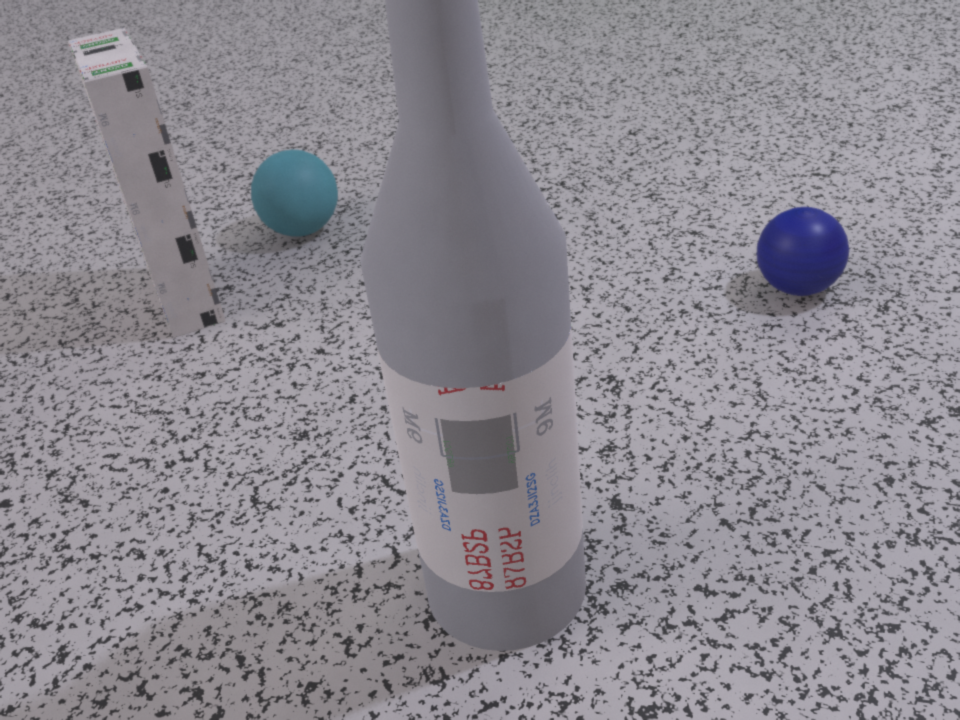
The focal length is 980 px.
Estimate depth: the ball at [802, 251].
about 604 millimeters
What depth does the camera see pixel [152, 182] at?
about 616 millimeters
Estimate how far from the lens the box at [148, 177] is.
about 614 millimeters
